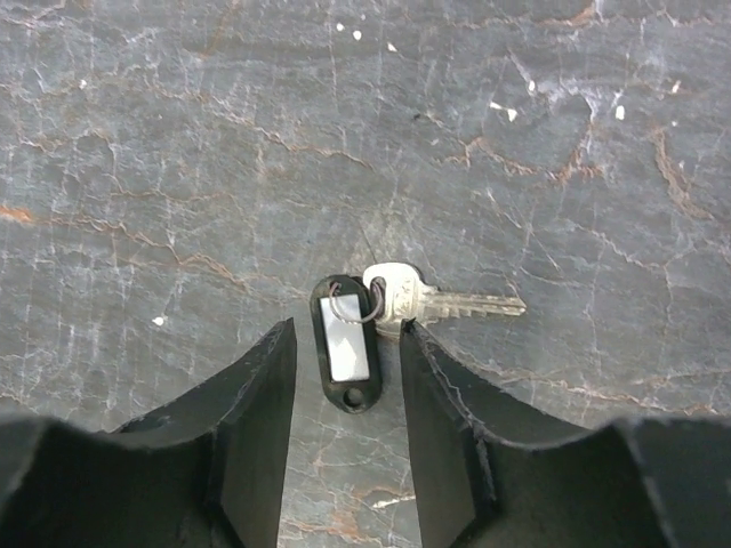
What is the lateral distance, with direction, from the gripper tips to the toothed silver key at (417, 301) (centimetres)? 2.3 centimetres right.
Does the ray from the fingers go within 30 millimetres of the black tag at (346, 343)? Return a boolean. True
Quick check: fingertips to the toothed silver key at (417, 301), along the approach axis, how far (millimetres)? 17 millimetres.
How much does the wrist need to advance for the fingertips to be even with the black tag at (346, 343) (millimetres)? 6 millimetres.
